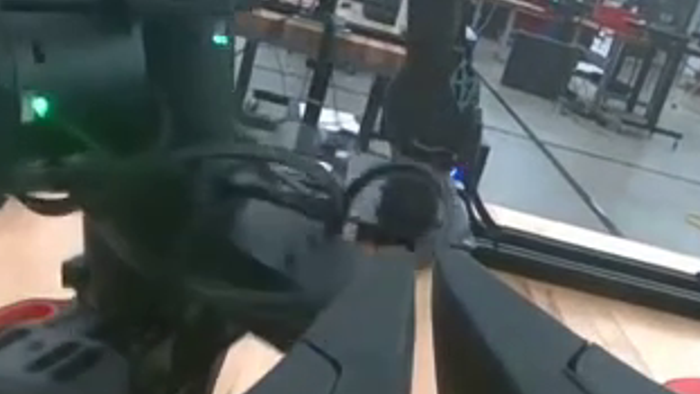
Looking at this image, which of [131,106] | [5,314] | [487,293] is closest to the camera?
[487,293]

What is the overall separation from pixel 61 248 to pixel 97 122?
1.095ft

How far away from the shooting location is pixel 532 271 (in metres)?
0.684

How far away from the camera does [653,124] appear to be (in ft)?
15.715

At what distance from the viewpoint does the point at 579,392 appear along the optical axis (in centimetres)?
6.4

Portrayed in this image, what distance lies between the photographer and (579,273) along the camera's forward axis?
2.262 feet

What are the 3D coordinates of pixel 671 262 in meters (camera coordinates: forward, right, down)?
(0.801, 0.354, 0.071)

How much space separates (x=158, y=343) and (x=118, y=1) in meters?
0.107

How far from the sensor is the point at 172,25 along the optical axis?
223 millimetres

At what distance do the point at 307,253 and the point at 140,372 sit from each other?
72 millimetres

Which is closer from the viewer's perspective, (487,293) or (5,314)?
(487,293)

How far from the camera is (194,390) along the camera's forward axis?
0.827 ft

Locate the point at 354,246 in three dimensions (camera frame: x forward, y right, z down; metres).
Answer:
(0.278, 0.002, 0.018)

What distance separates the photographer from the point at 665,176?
4.357m

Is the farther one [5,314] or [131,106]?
[5,314]

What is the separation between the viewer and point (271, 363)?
448 mm

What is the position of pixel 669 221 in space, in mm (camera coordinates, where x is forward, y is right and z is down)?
(3686, 1621, 124)

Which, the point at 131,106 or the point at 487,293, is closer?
the point at 487,293

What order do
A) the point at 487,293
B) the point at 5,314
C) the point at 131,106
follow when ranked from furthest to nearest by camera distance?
1. the point at 5,314
2. the point at 131,106
3. the point at 487,293

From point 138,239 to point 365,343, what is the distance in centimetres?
18.8

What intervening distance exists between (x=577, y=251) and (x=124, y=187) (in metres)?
0.593

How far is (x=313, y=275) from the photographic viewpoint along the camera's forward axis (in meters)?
0.264
